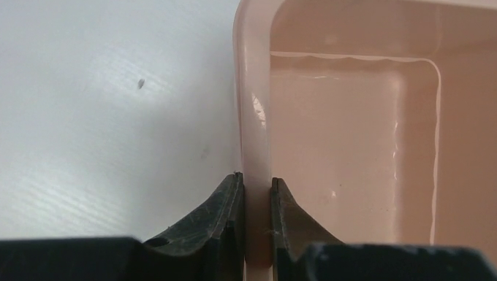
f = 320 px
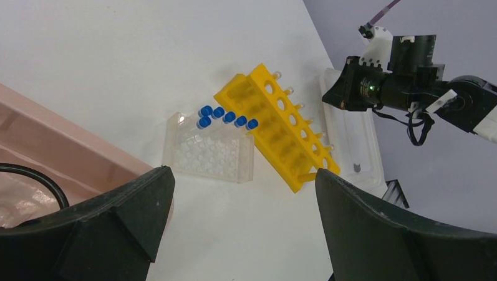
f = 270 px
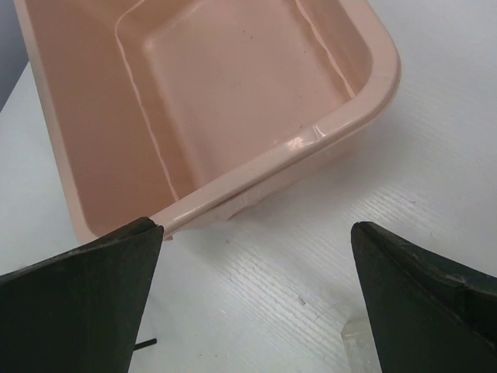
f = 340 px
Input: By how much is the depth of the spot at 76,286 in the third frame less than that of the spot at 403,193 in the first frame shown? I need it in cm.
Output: 20.0
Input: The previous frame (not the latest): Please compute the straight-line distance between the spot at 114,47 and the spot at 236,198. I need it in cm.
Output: 28.0
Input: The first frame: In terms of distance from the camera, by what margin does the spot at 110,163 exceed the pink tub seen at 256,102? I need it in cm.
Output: 12.4
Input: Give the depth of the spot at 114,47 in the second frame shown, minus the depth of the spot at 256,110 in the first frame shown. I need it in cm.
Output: 23.9
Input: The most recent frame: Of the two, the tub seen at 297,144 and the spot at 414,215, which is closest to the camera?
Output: tub seen at 297,144
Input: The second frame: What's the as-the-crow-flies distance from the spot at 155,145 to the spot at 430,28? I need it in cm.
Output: 63.1
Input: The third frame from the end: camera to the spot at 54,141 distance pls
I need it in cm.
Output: 24.4
